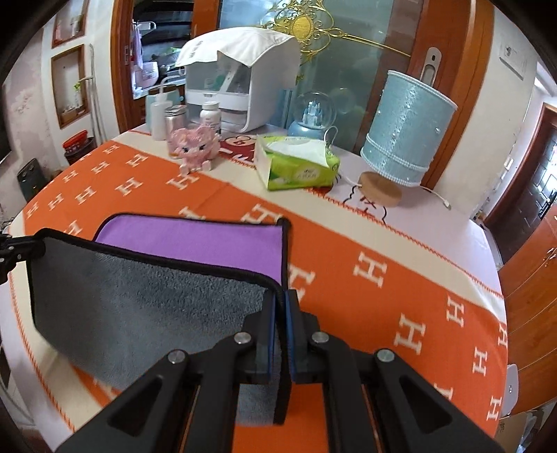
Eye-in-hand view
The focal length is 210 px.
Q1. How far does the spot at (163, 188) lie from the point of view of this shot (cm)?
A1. 33.1

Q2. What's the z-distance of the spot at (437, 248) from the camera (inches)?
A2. 12.8

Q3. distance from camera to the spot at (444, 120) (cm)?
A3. 22.3

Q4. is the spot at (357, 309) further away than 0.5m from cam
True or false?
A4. false

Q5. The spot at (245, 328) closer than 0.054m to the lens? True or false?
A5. false

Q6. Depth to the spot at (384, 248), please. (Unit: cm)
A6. 30.4

